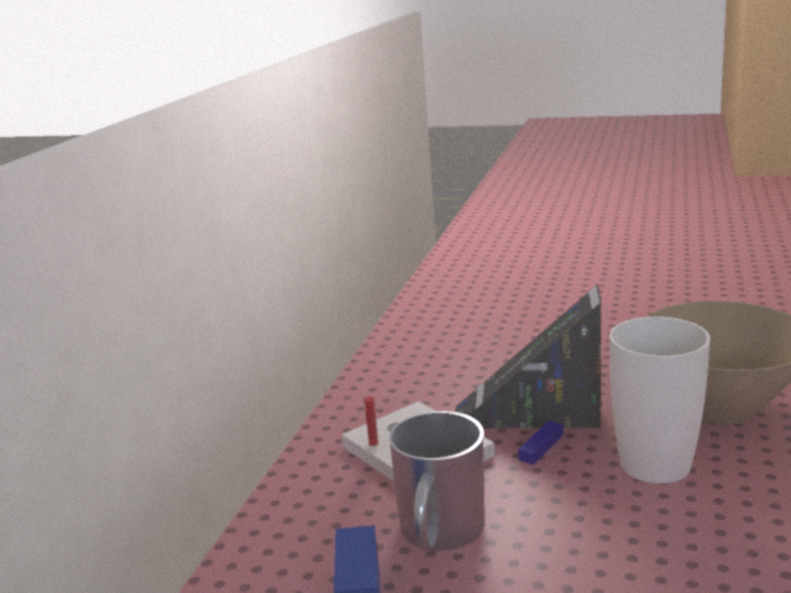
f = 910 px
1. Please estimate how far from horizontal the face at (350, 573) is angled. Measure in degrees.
0°.
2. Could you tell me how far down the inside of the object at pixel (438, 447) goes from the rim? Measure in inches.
3.4 in.
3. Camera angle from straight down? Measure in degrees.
68°.
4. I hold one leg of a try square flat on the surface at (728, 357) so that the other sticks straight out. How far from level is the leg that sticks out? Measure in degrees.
34°.
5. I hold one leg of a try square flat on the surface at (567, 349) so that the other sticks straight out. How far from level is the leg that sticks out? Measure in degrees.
0°.
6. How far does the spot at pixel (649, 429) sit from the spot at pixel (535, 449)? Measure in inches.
4.6 in.
